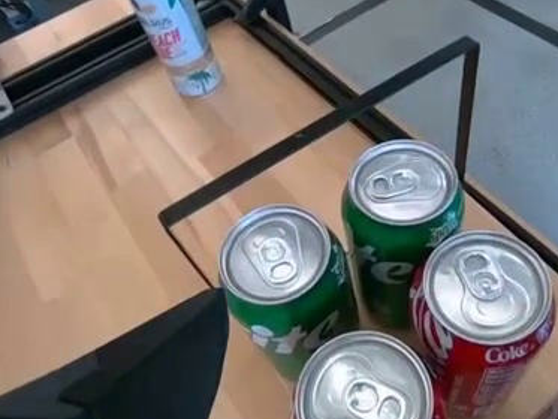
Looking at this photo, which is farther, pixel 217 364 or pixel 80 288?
pixel 80 288

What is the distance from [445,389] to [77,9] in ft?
2.434

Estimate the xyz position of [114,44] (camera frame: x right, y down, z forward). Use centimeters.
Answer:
(-20.8, -21.2, 66.8)

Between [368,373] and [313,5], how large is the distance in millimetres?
2219

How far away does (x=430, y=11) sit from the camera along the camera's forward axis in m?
1.963

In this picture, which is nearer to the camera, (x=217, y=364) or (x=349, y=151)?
(x=217, y=364)

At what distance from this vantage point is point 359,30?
77.78 inches

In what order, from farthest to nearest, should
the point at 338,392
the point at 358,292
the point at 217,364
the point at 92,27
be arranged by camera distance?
the point at 92,27
the point at 358,292
the point at 338,392
the point at 217,364

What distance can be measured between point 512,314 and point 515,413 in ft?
0.471

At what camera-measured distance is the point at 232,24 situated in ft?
2.153

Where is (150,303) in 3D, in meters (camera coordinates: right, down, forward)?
(-0.108, 0.081, 0.433)

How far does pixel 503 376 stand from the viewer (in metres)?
0.198

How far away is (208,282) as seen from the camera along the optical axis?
1.413 feet

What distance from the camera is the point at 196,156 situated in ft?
1.724

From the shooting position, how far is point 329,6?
84.68 inches

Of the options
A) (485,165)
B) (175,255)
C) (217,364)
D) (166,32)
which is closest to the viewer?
(217,364)

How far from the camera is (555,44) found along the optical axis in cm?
164.8

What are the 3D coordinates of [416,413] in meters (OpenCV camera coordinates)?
(0.052, 0.078, 0.176)

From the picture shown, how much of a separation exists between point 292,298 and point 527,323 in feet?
0.329

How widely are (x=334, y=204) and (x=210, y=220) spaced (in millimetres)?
118

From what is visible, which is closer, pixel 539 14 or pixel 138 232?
pixel 138 232

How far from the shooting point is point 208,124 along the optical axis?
552 millimetres

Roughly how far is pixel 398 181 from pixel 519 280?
0.076m
